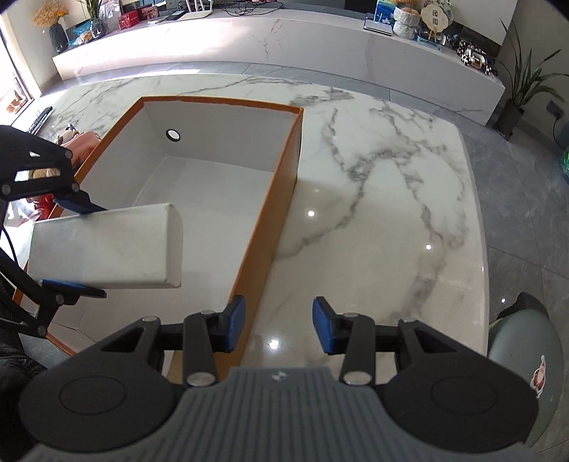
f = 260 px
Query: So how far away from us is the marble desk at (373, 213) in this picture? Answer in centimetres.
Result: 33.0
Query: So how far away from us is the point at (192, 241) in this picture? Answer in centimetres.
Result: 30.9
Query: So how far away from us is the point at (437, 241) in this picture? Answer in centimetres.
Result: 31.1
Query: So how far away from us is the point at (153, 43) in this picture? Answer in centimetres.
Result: 124.0
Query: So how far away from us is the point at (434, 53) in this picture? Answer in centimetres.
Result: 89.2
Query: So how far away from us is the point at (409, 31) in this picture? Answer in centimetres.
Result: 91.1
